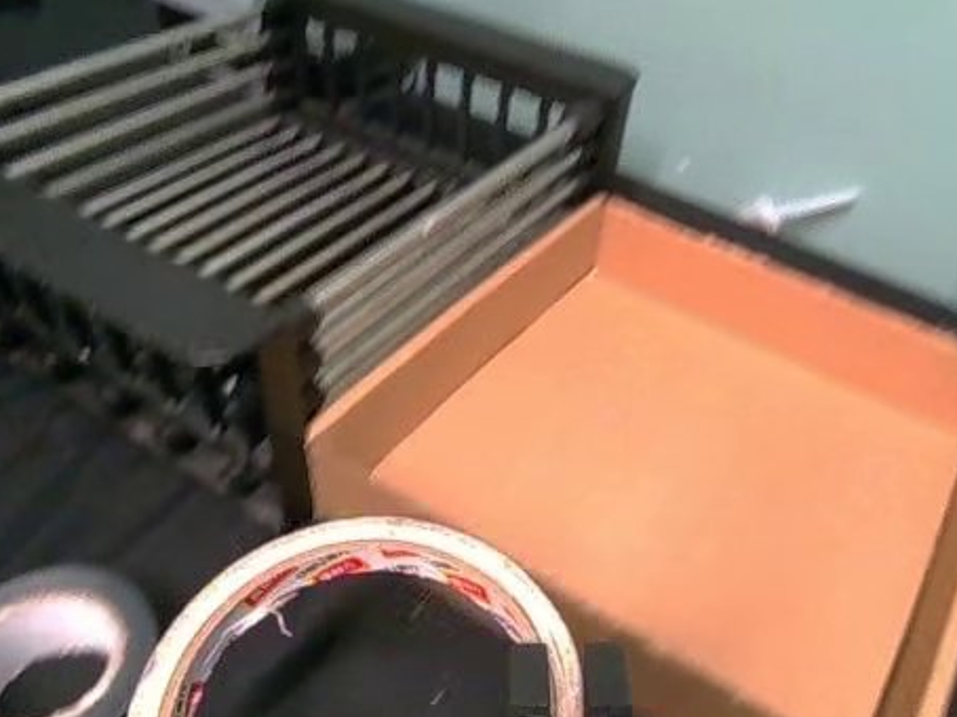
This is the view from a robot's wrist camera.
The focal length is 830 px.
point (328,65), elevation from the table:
50 mm
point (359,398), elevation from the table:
38 mm
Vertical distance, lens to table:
233 mm
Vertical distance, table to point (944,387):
19 mm
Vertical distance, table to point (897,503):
0 mm
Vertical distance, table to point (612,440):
0 mm
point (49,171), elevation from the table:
38 mm
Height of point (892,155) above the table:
57 mm
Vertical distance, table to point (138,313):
87 mm
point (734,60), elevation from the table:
77 mm
